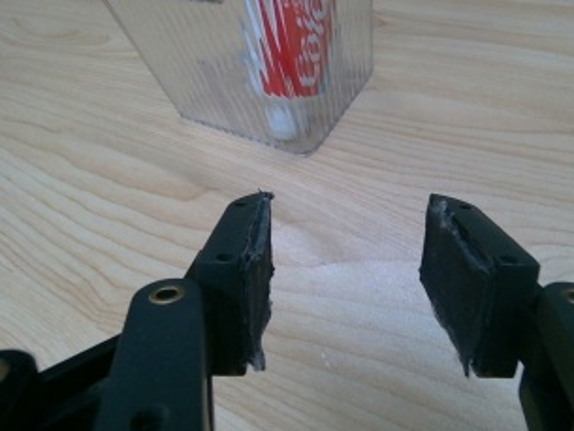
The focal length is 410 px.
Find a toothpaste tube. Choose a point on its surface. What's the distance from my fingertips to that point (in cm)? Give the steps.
Where the fingertips would meet: pixel (347, 236), depth ≈ 11.2 cm
Toothpaste tube: pixel (287, 36), depth ≈ 16.1 cm
Ahead = object depth - fingertip depth = 16.1 - 11.2 = 4.9 cm
Right of the fingertips ≈ -2.0 cm
Down from the fingertips ≈ -7.6 cm
Distance = √(ahead² + right² + down²) = √(4.9² + (-2.0)² + (-7.6)²) = 9.3 cm
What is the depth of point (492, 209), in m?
0.178
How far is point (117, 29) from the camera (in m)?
0.334
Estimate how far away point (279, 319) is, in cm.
16.8
